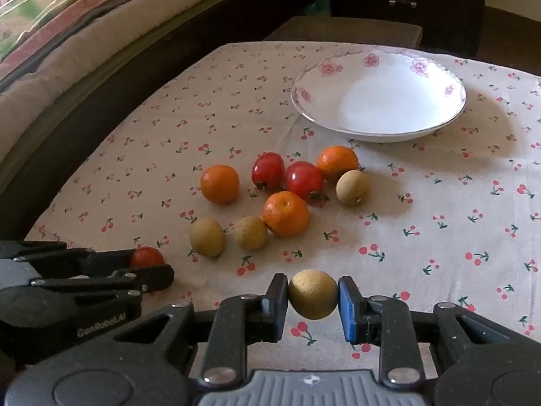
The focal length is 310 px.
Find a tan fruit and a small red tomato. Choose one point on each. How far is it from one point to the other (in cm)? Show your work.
Tan fruit: pixel (313, 290), depth ≈ 12.7 cm
Small red tomato: pixel (269, 165), depth ≈ 26.3 cm
Gap across the image ≈ 7.9 cm
Depth gap = 26.3 − 12.7 = 13.6 cm
Total distance = √(gap across the image² + depth gap²) = √(7.9² + 13.6²) = 15.7 cm
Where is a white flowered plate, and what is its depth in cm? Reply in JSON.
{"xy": [376, 93], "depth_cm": 34.3}
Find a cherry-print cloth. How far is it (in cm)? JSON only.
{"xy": [484, 214], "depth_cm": 23.1}
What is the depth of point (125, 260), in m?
0.21
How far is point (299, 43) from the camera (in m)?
0.47
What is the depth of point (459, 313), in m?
0.08
